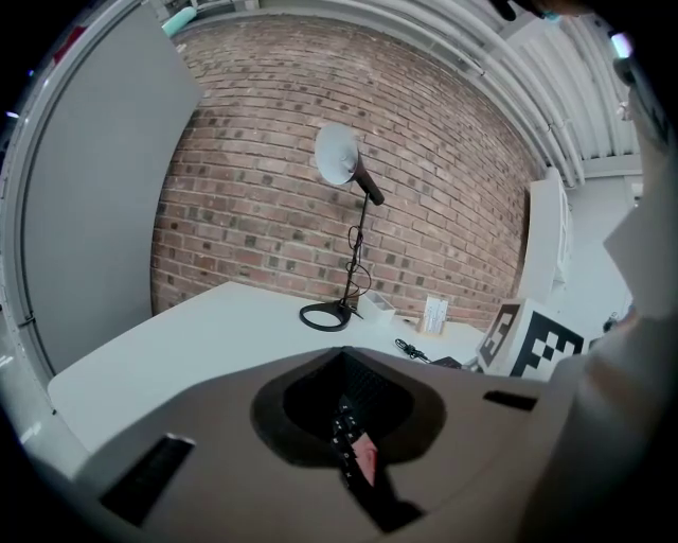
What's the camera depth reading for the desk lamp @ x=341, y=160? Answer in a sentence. The desk lamp @ x=341, y=160 sits 0.38 metres from the camera.
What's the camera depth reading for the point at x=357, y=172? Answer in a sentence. The point at x=357, y=172 sits 0.36 metres from the camera.
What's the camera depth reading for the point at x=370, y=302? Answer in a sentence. The point at x=370, y=302 sits 0.52 metres from the camera.
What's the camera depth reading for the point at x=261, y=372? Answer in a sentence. The point at x=261, y=372 sits 0.07 metres from the camera.
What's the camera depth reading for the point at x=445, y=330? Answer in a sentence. The point at x=445, y=330 sits 0.59 metres from the camera.
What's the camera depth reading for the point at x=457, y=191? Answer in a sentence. The point at x=457, y=191 sits 0.66 metres from the camera.
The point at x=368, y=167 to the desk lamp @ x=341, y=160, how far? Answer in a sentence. In the real scene, the point at x=368, y=167 and the desk lamp @ x=341, y=160 are separated by 0.25 metres, point to point.
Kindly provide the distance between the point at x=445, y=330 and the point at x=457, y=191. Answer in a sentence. The straight-line distance between the point at x=445, y=330 and the point at x=457, y=191 is 0.68 metres.
